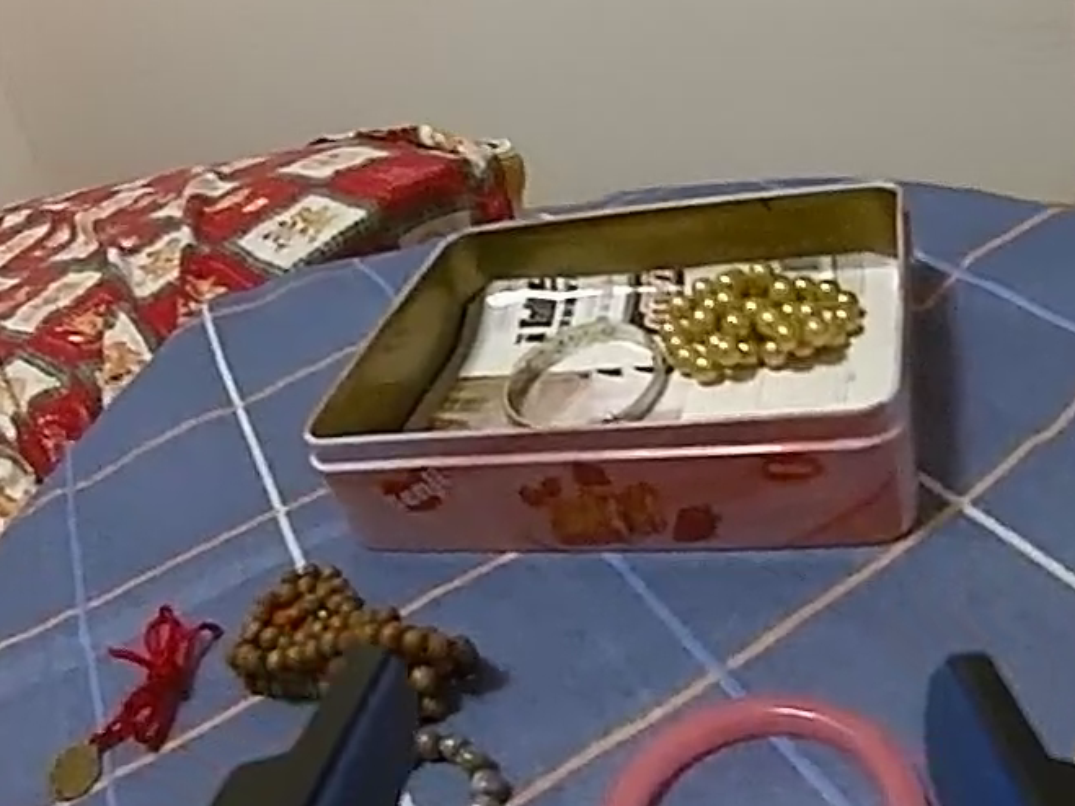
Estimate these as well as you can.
Question: Is the pink tin box @ column 423, row 460 wider than 30 centimeters in width?
Options: Yes | No
Answer: No

Question: Quick one: in the image, is the pink tin box @ column 423, row 460 right of the gold coin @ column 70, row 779 or left of it?
Options: right | left
Answer: right

Question: The pink tin box @ column 423, row 460 won't move. To reach it, does the gold coin go up or down in the image?
Options: down | up
Answer: up

